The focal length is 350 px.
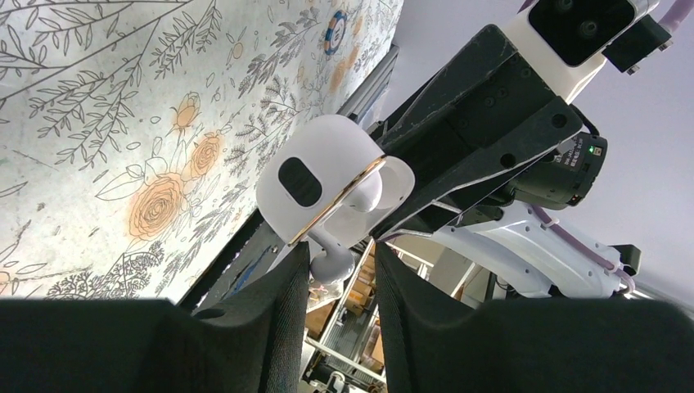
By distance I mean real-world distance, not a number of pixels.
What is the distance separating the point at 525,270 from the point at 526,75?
12.26 inches

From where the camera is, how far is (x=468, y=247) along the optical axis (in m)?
0.44

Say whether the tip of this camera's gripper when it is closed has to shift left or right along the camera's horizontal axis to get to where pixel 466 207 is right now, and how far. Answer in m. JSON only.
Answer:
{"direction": "right", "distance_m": 0.072}

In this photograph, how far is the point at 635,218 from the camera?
69.3cm

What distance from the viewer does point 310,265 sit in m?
0.14

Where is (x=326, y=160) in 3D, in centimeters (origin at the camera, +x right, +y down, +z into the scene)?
(-0.8, -1.4, 12.6)

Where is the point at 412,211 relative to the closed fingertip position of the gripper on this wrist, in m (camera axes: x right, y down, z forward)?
(0.030, -0.014, 0.006)

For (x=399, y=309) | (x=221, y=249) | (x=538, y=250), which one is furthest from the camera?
(x=538, y=250)

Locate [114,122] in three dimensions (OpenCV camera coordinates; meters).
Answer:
(-0.095, -0.032, 0.141)

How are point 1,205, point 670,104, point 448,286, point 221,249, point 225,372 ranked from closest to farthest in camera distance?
point 225,372
point 1,205
point 221,249
point 670,104
point 448,286

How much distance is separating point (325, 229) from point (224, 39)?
11.8 cm

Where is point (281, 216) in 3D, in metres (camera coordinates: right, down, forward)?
(-0.026, 0.006, 0.135)

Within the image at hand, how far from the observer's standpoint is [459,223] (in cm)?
35.9

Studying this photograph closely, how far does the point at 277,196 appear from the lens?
0.13 m

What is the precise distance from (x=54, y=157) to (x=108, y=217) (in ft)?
0.14

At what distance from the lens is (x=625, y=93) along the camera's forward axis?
550mm

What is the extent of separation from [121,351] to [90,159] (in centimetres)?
13.8

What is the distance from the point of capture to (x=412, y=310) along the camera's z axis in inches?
2.91

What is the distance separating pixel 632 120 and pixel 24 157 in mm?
743

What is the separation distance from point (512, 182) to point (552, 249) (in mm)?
129

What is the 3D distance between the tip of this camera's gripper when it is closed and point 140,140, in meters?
0.10

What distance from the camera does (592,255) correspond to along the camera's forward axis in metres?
0.37

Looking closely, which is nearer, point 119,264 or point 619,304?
point 619,304

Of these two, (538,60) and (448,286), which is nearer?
(538,60)

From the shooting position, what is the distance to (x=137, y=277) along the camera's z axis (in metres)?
0.20

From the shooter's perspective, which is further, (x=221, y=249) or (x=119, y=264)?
(x=221, y=249)

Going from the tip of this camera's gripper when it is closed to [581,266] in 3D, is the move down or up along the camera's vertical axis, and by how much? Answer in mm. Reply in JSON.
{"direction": "down", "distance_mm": 51}
